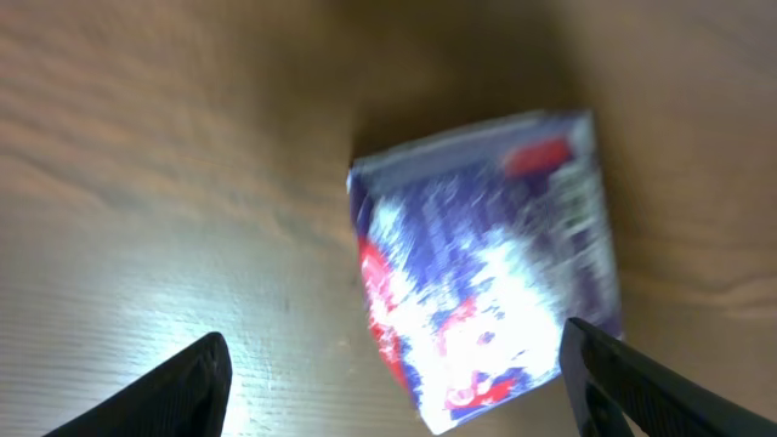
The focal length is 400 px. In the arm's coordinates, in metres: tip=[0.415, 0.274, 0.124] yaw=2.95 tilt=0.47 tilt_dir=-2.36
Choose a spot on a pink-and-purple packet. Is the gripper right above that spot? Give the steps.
Pink-and-purple packet: pixel (478, 213)
Going straight down, the gripper lands at: (321, 269)
Offset right in the picture ≈ 0.064 m
Offset up in the picture ≈ 0.034 m
Picture right, in the arm's axes = (cos(yaw), sin(yaw)) = (cos(2.95), sin(2.95)) = (-0.982, 0.190)
Picture up, in the arm's axes = (-sin(yaw), cos(yaw)) = (-0.190, -0.982)
Move = offset right × picture right + offset up × picture up = 0.064 × (-0.982, 0.190) + 0.034 × (-0.190, -0.982) = (-0.069, -0.021) m
New position = tip + move = (0.415, 0.274) + (-0.069, -0.021) = (0.346, 0.253) m
Length of the move = √((-0.069)² + (-0.021)²) = 0.072 m
Lined up (within 0.02 m)? 0.072 ≥ 0.02, so no
